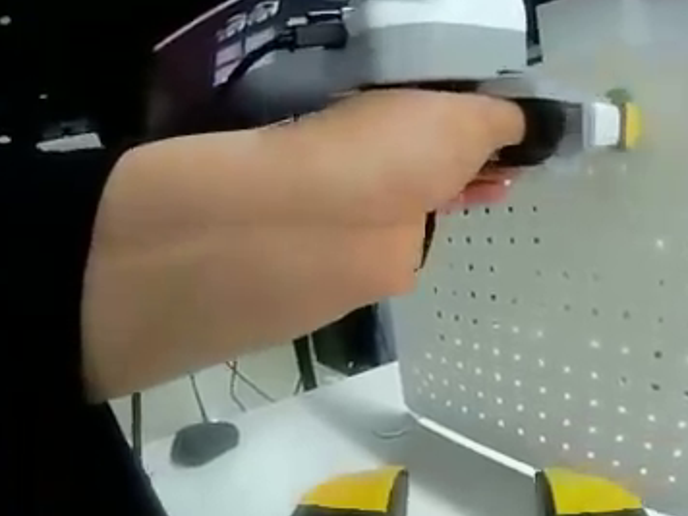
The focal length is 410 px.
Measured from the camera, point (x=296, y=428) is 51.9 centimetres away.
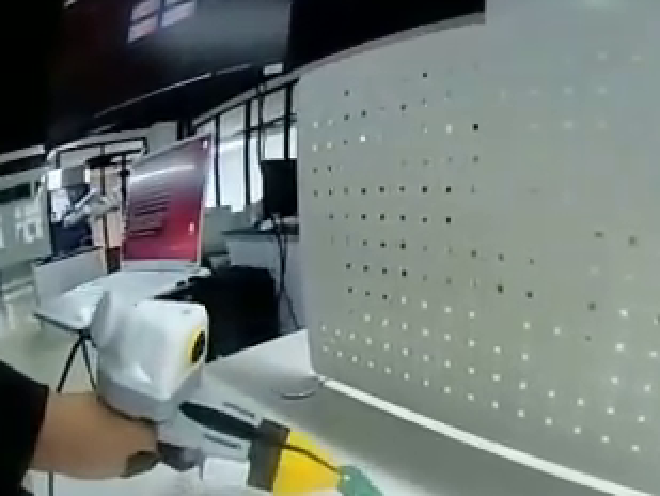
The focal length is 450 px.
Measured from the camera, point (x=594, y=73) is 25.9 centimetres away.
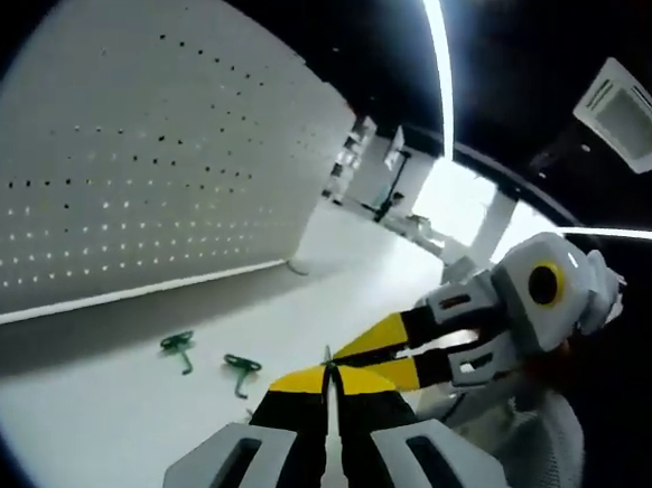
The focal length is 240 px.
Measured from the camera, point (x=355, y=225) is 145.1 centimetres away.
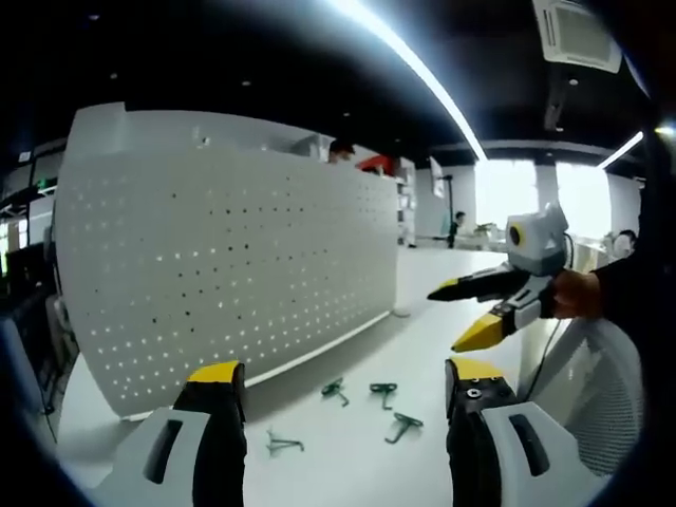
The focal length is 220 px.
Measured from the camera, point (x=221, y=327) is 28.2 centimetres away.
